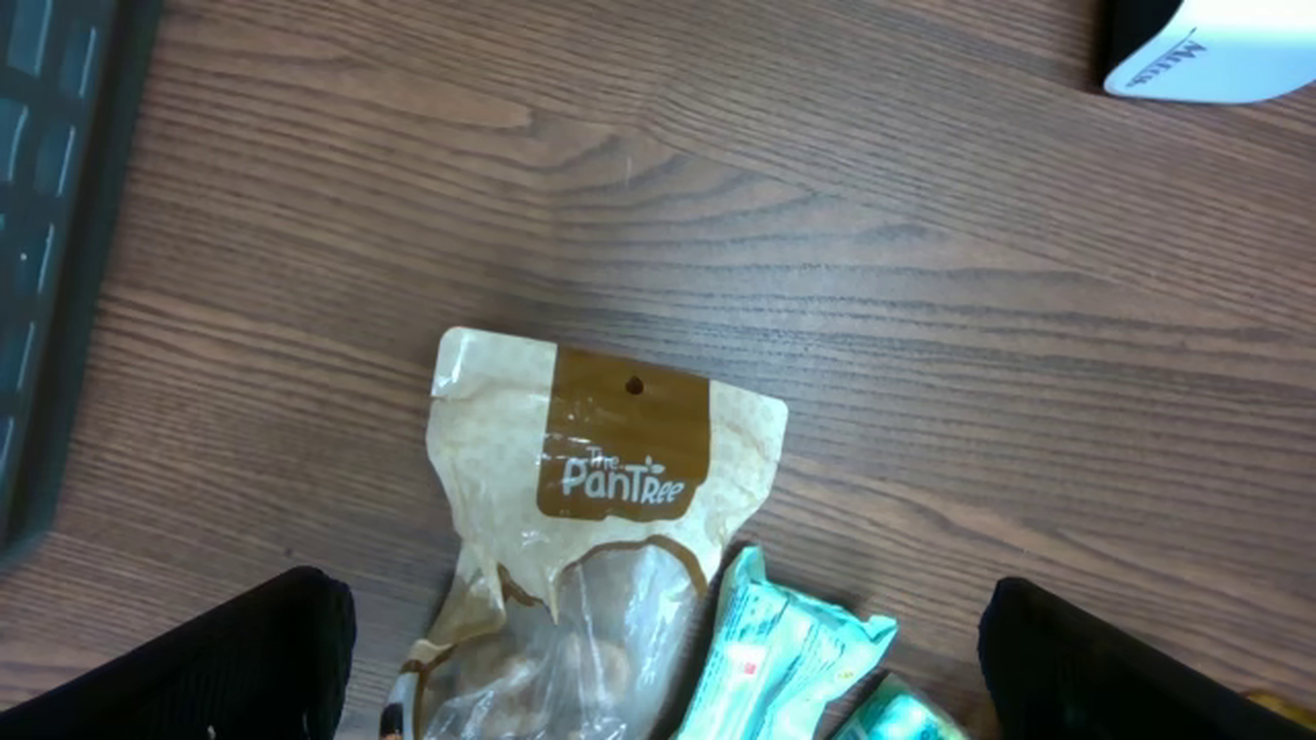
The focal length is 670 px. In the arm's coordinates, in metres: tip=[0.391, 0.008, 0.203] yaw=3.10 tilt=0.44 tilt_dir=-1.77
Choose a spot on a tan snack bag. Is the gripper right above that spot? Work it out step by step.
Tan snack bag: pixel (607, 463)
Where the gripper would land: (625, 453)
Offset right in the image ≈ -0.007 m
Offset up in the image ≈ -0.004 m
Image right, in the arm's axes = (cos(yaw), sin(yaw)) = (cos(3.10), sin(3.10)) = (-0.999, 0.042)
Image up, in the arm's axes = (-sin(yaw), cos(yaw)) = (-0.042, -0.999)
Move = offset right × image right + offset up × image up = -0.007 × (-0.999, 0.042) + (-0.004) × (-0.042, -0.999) = (0.007, 0.004) m
Target = tip + move = (0.391, 0.008) + (0.007, 0.004) = (0.398, 0.012) m
Distance to move = √(0.007² + 0.004²) = 0.008 m
Lined up (within 0.02 m)? 0.008 < 0.02, so yes
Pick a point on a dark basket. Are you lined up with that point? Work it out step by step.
Dark basket: pixel (52, 247)
Where the gripper would land: (625, 453)
Offset right in the image ≈ -0.216 m
Offset up in the image ≈ 0.075 m
Image right, in the arm's axes = (cos(yaw), sin(yaw)) = (cos(3.10), sin(3.10)) = (-0.999, 0.042)
Image up, in the arm's axes = (-sin(yaw), cos(yaw)) = (-0.042, -0.999)
Move = offset right × image right + offset up × image up = -0.216 × (-0.999, 0.042) + 0.075 × (-0.042, -0.999) = (0.213, -0.084) m
Target = tip + move = (0.391, 0.008) + (0.213, -0.084) = (0.604, -0.076) m
Distance to move = √(0.213² + (-0.084)²) = 0.229 m
Lined up (within 0.02 m)? 0.229 ≥ 0.02, so no
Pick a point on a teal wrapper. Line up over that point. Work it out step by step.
Teal wrapper: pixel (792, 658)
Where the gripper would land: (625, 453)
Offset right in the image ≈ 0.071 m
Offset up in the image ≈ -0.089 m
Image right, in the arm's axes = (cos(yaw), sin(yaw)) = (cos(3.10), sin(3.10)) = (-0.999, 0.042)
Image up, in the arm's axes = (-sin(yaw), cos(yaw)) = (-0.042, -0.999)
Move = offset right × image right + offset up × image up = 0.071 × (-0.999, 0.042) + (-0.089) × (-0.042, -0.999) = (-0.067, 0.092) m
Target = tip + move = (0.391, 0.008) + (-0.067, 0.092) = (0.324, 0.100) m
Distance to move = √((-0.067)² + 0.092²) = 0.114 m
Already lined up (within 0.02 m)? 0.114 ≥ 0.02, so no
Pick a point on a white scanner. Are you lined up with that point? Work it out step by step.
White scanner: pixel (1214, 52)
Where the gripper would land: (625, 453)
Offset right in the image ≈ 0.240 m
Offset up in the image ≈ 0.165 m
Image right, in the arm's axes = (cos(yaw), sin(yaw)) = (cos(3.10), sin(3.10)) = (-0.999, 0.042)
Image up, in the arm's axes = (-sin(yaw), cos(yaw)) = (-0.042, -0.999)
Move = offset right × image right + offset up × image up = 0.240 × (-0.999, 0.042) + 0.165 × (-0.042, -0.999) = (-0.247, -0.155) m
Target = tip + move = (0.391, 0.008) + (-0.247, -0.155) = (0.144, -0.147) m
Distance to move = √((-0.247)² + (-0.155)²) = 0.292 m
Lined up (within 0.02 m)? 0.292 ≥ 0.02, so no
